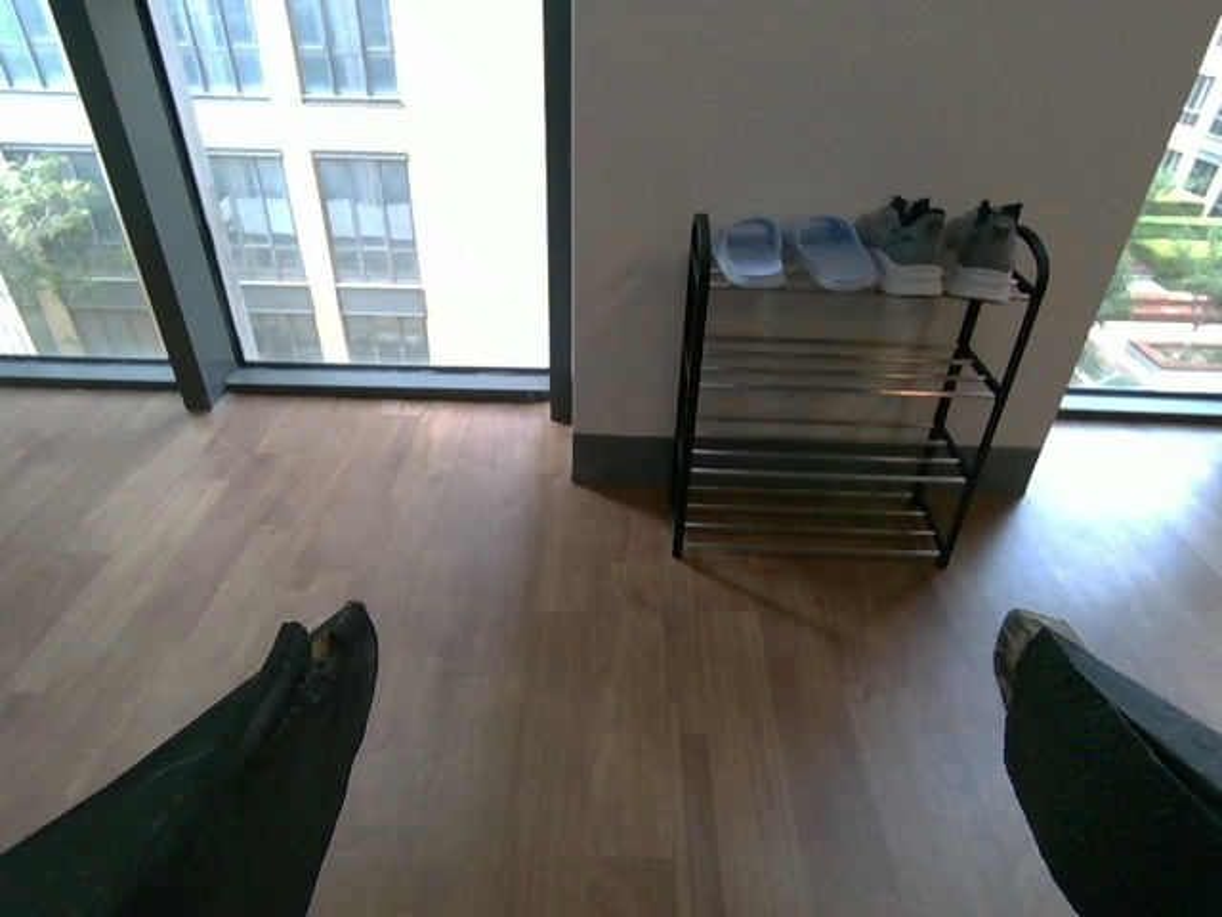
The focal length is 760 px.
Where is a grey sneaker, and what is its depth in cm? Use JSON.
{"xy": [902, 234], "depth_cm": 104.6}
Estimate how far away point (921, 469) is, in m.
1.374
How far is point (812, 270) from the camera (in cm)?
108.2
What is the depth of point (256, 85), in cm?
157.7
